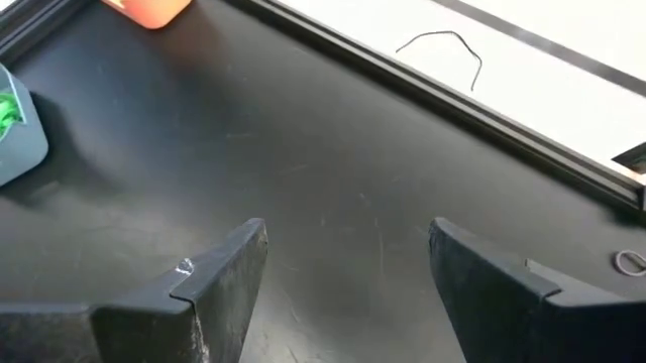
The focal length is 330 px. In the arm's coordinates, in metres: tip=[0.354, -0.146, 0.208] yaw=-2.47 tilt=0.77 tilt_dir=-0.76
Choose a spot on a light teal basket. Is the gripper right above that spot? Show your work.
Light teal basket: pixel (23, 141)
Where the gripper would land: (364, 291)
Error right in the picture ≈ -0.357 m
Error up in the picture ≈ 0.149 m
Picture right, in the arm's axes = (cos(yaw), sin(yaw)) = (cos(-2.47), sin(-2.47)) = (-0.783, -0.622)
Picture up, in the arm's axes = (-sin(yaw), cos(yaw)) = (0.622, -0.783)
Move = error right * picture right + error up * picture up = -0.357 * (-0.783, -0.622) + 0.149 * (0.622, -0.783) = (0.372, 0.105) m
Target = tip + move = (0.354, -0.146) + (0.372, 0.105) = (0.726, -0.041) m
Length of the move = sqrt(0.372^2 + 0.105^2) = 0.387 m
Lined up (within 0.02 m)? 0.387 >= 0.02, so no
